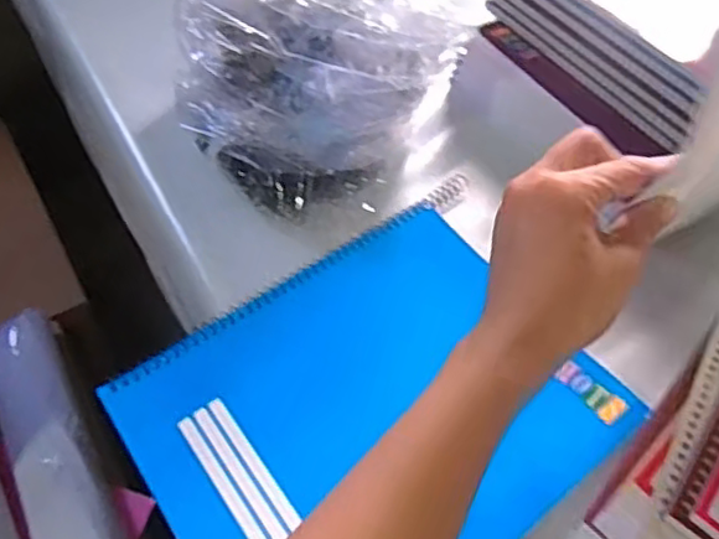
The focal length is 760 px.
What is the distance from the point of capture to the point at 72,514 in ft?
2.550

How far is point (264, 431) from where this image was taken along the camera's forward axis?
17.73 inches

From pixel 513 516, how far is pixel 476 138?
11.85 inches

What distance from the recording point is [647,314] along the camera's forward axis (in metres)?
0.530

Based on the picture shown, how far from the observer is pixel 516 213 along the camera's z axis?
347 millimetres

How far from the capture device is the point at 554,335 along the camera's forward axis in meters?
0.334

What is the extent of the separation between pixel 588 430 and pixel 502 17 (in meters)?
0.330

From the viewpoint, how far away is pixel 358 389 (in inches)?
18.52

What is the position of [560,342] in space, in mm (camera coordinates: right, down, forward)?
(87, 28, 336)

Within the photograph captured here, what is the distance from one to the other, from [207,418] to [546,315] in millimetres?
210

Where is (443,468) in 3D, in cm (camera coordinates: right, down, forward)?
(3.4, 7.6, 32.8)

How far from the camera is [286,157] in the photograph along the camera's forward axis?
512 millimetres

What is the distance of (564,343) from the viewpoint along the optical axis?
1.104 feet

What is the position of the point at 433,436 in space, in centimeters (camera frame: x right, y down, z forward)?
(3.1, 6.5, 33.1)

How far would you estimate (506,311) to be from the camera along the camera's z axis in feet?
1.117
